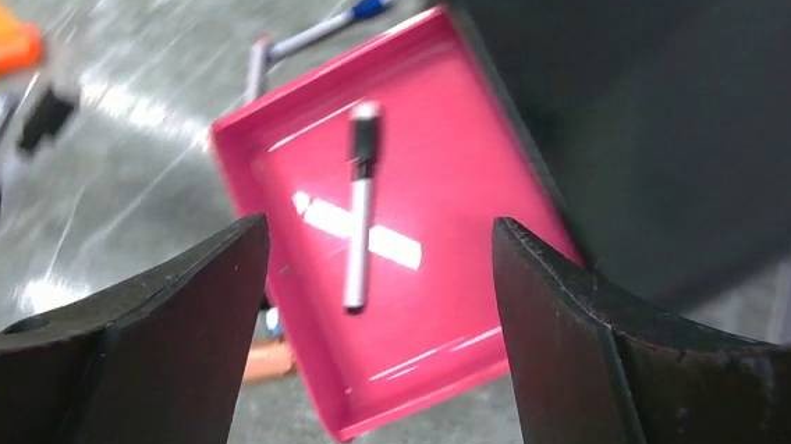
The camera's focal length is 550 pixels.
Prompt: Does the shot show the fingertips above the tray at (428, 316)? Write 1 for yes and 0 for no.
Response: 1

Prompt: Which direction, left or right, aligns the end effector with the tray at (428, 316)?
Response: right

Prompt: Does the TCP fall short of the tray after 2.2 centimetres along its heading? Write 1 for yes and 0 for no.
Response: 1

